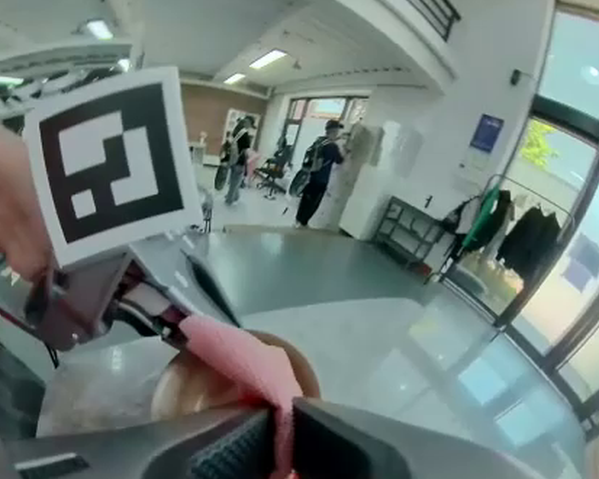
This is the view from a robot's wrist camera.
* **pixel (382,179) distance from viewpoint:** 2853 mm
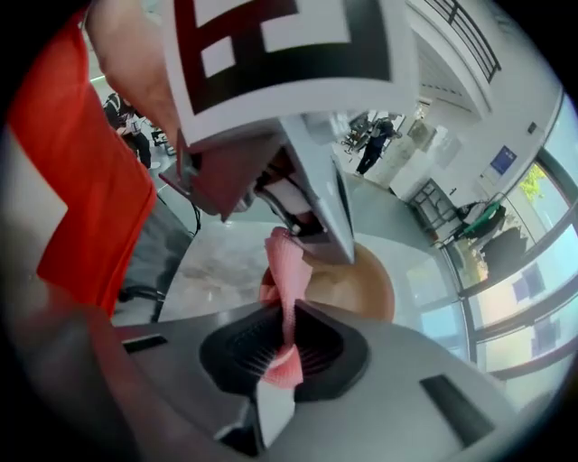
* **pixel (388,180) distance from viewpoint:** 2578 mm
